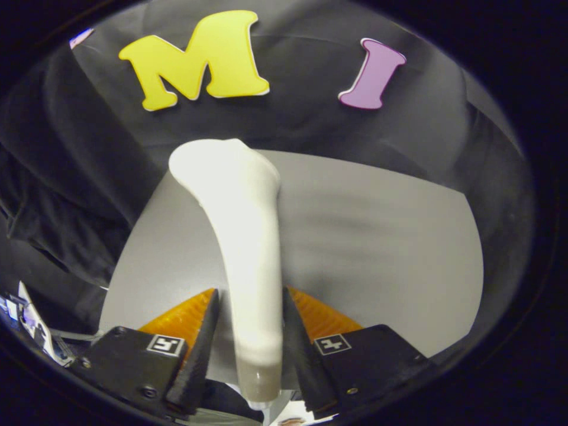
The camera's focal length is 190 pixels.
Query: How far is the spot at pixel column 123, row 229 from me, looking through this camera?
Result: I'd estimate 180 mm.
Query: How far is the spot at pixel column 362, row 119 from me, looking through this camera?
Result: I'd estimate 503 mm.
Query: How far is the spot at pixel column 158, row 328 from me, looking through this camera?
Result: I'd estimate 71 mm.
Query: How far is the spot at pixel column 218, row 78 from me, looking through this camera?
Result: I'd estimate 353 mm.
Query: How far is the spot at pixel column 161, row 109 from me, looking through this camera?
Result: I'd estimate 394 mm.
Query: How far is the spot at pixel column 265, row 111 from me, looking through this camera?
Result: I'd estimate 472 mm.
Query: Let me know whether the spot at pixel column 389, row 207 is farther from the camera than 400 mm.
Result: Nope.
